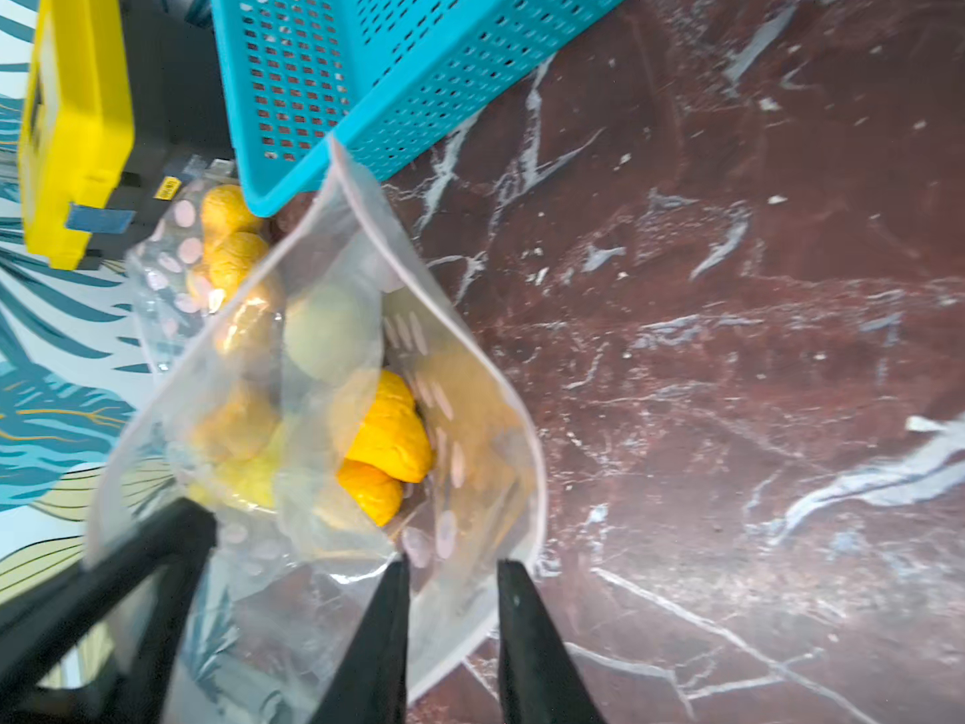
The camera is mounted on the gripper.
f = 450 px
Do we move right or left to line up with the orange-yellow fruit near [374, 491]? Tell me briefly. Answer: Easy: left.
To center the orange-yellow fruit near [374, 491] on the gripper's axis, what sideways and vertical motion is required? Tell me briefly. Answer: Shift 6.2 cm to the left and 17.8 cm down.
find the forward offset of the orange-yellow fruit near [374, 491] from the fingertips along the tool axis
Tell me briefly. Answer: Roughly 20.2 cm.
